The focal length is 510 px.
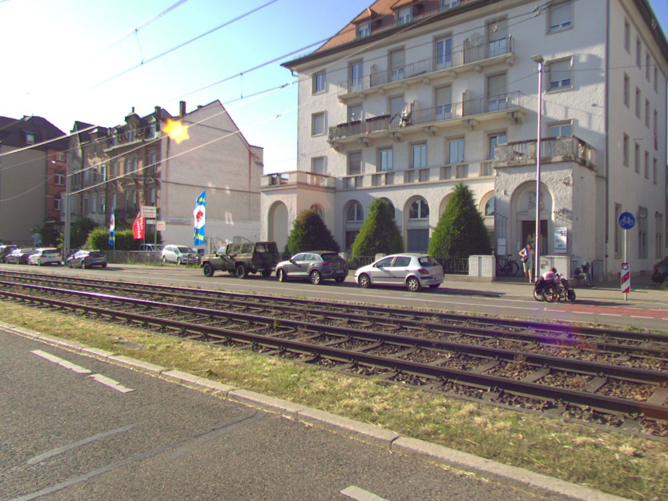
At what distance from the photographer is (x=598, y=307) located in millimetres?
15210

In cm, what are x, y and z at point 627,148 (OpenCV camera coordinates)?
(1785, -601, 2991)

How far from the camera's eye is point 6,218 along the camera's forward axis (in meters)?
71.3

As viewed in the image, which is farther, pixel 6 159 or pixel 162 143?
pixel 6 159

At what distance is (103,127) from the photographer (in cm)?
7166

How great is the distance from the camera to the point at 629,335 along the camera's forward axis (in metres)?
8.55

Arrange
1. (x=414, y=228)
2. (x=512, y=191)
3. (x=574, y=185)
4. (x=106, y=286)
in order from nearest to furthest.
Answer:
(x=106, y=286) → (x=574, y=185) → (x=512, y=191) → (x=414, y=228)

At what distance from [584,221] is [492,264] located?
209 inches

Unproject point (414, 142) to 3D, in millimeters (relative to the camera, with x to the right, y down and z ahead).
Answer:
(5366, -6992, 33598)

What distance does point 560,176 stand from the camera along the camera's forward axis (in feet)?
76.5

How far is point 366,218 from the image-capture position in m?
36.0

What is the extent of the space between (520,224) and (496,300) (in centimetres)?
883

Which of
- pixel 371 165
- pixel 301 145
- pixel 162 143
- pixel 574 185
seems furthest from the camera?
pixel 162 143

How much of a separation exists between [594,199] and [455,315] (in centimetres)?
1812

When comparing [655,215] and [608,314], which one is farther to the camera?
[655,215]

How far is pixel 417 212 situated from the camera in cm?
3358

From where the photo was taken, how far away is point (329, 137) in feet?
123

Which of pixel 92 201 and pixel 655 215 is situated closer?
pixel 655 215

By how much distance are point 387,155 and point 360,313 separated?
2483 centimetres

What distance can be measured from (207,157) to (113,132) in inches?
493

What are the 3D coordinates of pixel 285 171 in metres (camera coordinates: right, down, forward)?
(-3.31, -5.39, 35.90)

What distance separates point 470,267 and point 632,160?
15.2 meters

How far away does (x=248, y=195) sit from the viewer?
208ft
